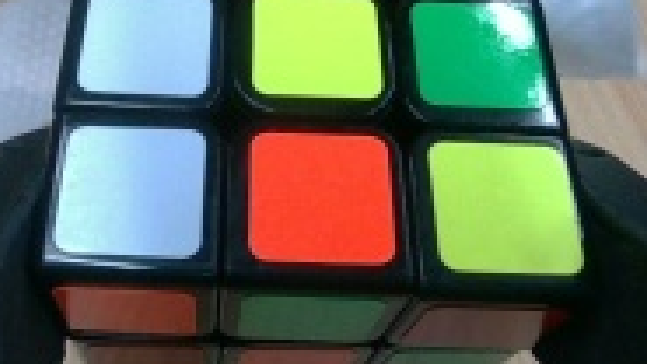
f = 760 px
- Report the depth value at the puzzle cube at x=313, y=82.
[1] 7.5 centimetres [2] 12.0 centimetres
- 1
- Give me the direct distance from the surface at x=470, y=295 to the surface at x=225, y=124.
[1] 5.0 centimetres [2] 2.7 centimetres
- 2
- Depth of the surface at x=470, y=295 from the viewer?
[1] 4.4 centimetres [2] 2.8 centimetres [3] 7.0 centimetres [4] 11.1 centimetres
- 3
